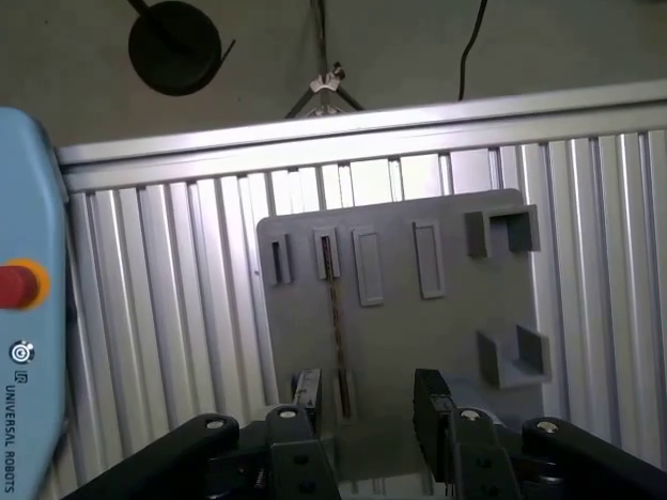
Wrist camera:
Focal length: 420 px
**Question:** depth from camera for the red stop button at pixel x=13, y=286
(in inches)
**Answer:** 11.0 inches

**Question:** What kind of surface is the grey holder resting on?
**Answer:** It is resting on a shiny, silver tabletop with grooves running along it.

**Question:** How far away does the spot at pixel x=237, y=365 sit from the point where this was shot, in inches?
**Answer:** 13.1 inches

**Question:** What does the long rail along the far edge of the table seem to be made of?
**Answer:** It seems to be made of bare metal, probably aluminium.

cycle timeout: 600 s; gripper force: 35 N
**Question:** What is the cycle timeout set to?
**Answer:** 600 s

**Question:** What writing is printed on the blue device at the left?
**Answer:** UNIVERSAL ROBOTS, with a UR logo

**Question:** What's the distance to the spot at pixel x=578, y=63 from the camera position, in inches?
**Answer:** 43.8 inches

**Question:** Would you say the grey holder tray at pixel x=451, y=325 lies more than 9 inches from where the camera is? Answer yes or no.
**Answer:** yes

